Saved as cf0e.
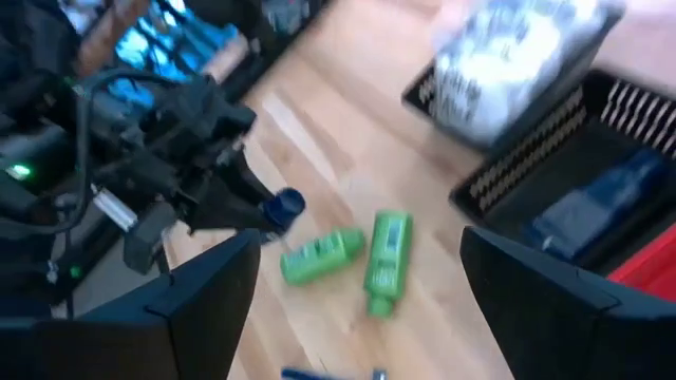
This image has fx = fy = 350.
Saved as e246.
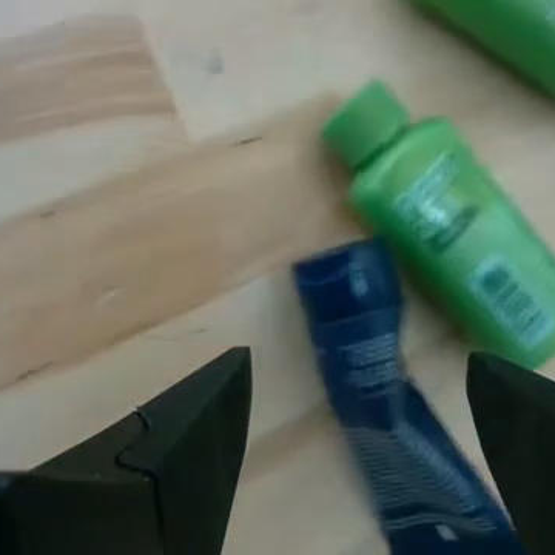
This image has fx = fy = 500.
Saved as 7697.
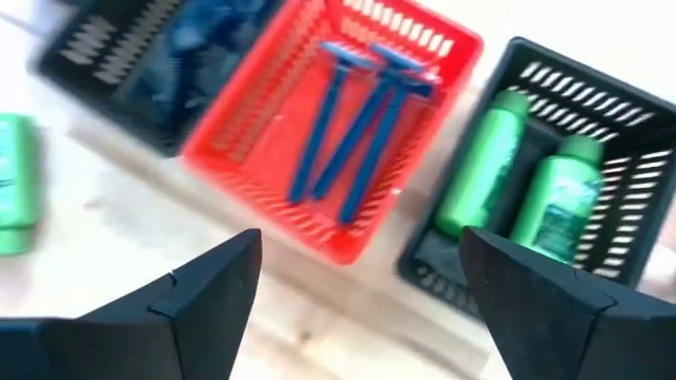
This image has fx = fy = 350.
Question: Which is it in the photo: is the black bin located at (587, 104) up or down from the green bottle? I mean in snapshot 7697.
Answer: Up.

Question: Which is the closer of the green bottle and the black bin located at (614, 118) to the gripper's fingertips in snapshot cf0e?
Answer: The green bottle.

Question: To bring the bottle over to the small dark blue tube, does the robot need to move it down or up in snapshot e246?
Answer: Down.

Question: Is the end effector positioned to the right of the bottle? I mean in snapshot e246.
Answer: No.

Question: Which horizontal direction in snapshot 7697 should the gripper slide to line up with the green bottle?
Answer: Right.

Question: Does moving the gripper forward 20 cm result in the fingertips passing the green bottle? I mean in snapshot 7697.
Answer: Yes.

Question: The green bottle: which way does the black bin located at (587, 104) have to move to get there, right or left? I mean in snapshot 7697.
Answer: Left.

